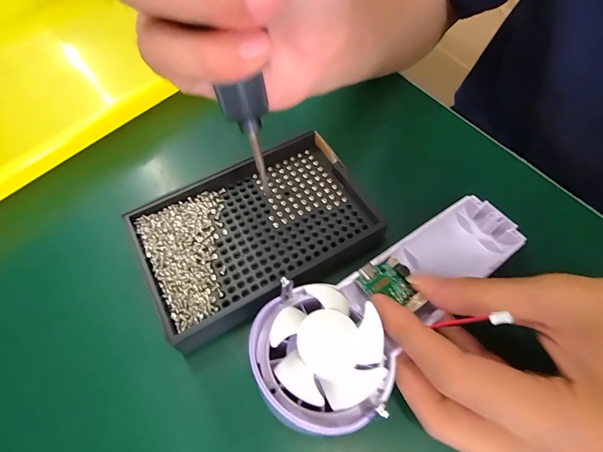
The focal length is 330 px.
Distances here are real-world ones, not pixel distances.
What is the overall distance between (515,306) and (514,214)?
154 mm

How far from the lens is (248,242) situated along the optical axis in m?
0.200

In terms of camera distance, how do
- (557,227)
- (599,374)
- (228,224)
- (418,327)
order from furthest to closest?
(557,227)
(228,224)
(418,327)
(599,374)

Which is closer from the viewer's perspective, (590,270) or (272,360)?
(272,360)

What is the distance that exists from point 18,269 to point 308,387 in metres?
0.524

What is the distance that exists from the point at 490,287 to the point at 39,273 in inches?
22.60

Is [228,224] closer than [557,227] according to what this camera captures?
Yes

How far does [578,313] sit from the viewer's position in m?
0.124

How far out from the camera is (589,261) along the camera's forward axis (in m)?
0.218

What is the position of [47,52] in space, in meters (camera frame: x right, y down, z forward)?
(-0.278, -0.191, 0.359)

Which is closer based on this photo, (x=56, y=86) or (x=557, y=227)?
(x=557, y=227)

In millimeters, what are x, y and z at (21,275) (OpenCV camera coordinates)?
(-398, 71, 464)

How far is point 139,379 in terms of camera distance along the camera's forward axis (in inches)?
19.83

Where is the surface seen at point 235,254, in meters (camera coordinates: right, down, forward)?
(-0.039, 0.017, 0.196)

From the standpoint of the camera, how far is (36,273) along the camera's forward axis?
476 mm

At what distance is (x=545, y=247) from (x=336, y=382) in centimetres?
20.3

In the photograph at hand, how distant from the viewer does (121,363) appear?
19.94 inches

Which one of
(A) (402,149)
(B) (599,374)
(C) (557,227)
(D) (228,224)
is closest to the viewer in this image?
(B) (599,374)

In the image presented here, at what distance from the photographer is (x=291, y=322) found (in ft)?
0.460

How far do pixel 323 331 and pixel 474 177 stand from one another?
0.725 ft

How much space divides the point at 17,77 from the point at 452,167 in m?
0.466

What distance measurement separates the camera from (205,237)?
0.658 feet

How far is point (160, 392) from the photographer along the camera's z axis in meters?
0.498
